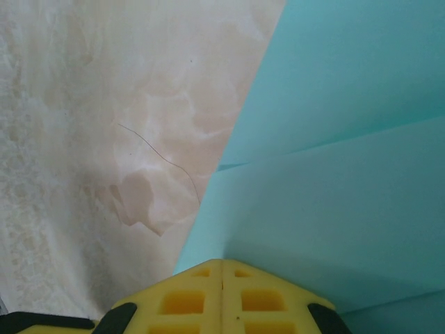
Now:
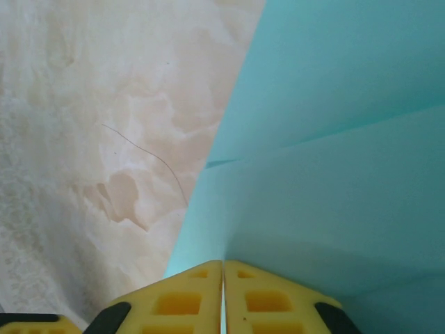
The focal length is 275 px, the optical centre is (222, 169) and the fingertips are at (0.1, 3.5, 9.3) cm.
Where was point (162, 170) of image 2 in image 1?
[179, 172]
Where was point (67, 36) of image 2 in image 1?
[87, 35]
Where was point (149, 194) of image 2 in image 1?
[164, 197]
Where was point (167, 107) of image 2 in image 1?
[188, 106]
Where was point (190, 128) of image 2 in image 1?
[212, 128]
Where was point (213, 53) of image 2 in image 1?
[240, 49]
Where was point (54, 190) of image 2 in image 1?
[66, 191]
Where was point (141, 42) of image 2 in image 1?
[163, 39]
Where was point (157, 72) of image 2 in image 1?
[179, 70]
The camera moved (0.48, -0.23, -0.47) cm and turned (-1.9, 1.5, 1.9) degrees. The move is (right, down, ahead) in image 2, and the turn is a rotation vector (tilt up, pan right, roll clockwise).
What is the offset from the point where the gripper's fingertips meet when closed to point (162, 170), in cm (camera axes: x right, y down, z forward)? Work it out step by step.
In image 1: (179, 172)
Lens distortion: small
Without the rotation = (179, 172) rotated by (1.9, -1.5, -1.9) degrees = (172, 164)
Parallax in x = 172 - 162 = 10 px
Pixels from centre = 172 - 222 = -50 px
Depth = (focal length * move right - pixels from centre * move ahead) / parallax = (275 * 0.48 - (-50) * (-0.47)) / 10 = (132 - 23.5) / 10 = 108.5 / 10 = 10.8 cm
Right of the camera = (x - centre x) * depth / focal length = (162 - 222) * 10.8 / 275 = -2.4 cm
Down from the camera = (y - centre y) * depth / focal length = (170 - 169) * 10.8 / 275 = 0.0 cm
From the fingertips = (right, down, depth) - fingertips = (-2.4, 0.0, 10.8) - (0.1, 3.5, 9.3) = (-2.5, -3.5, 1.5) cm
Between the fingers? no
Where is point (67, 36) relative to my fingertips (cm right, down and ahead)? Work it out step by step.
In image 1: (87, 35)
Lens distortion: small
Without the rotation = (87, 35) rotated by (1.9, -1.5, -1.9) degrees = (71, 26)
Parallax in y = 26 - 36 = -10 px
Pixels from centre = 26 - 169 = -143 px
Depth = (focal length * move down - pixels from centre * move ahead) / parallax = (275 * (-0.23) - (-143) * (-0.47)) / (-10) = (-63.25 - 67.21) / (-10) = -130.46 / (-10) = 13.0 cm
Right of the camera = (x - centre x) * depth / focal length = (67 - 222) * 13.0 / 275 = -7.3 cm
Down from the camera = (y - centre y) * depth / focal length = (36 - 169) * 13.0 / 275 = -6.3 cm
From the fingertips = (right, down, depth) - fingertips = (-7.3, -6.3, 13.0) - (0.1, 3.5, 9.3) = (-7.4, -9.8, 3.7) cm
Between the fingers? no
